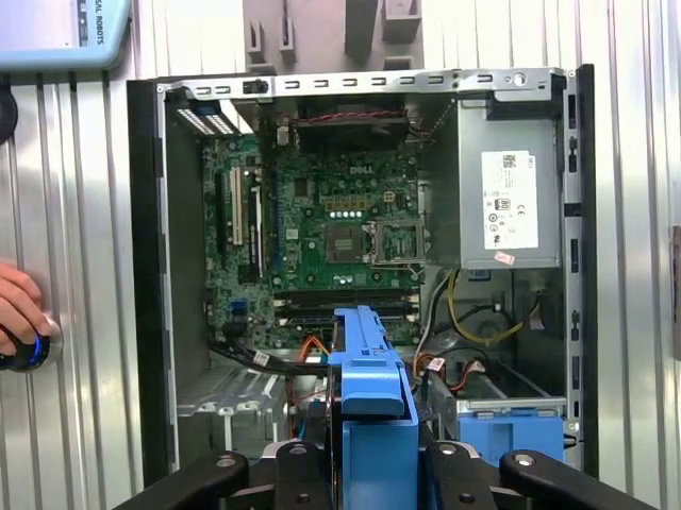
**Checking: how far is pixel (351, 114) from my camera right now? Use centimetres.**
About 33.0 centimetres from the camera.

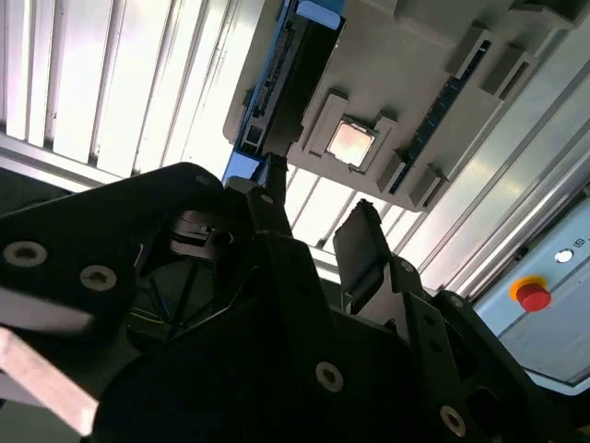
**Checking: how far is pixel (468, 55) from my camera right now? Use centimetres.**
About 26.6 centimetres from the camera.

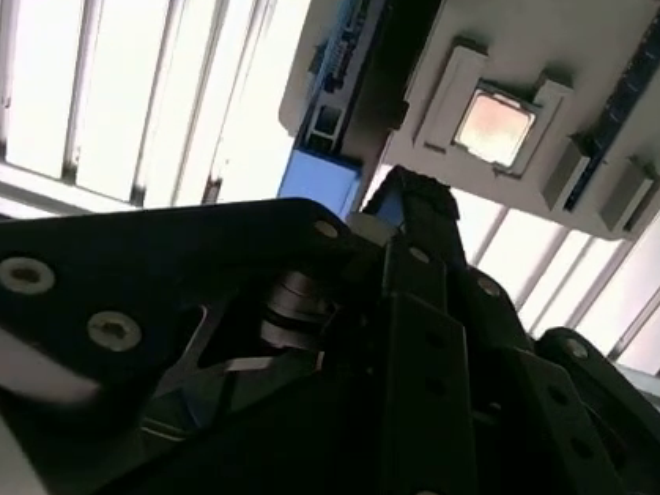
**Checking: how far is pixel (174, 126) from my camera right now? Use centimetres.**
About 34.9 centimetres from the camera.

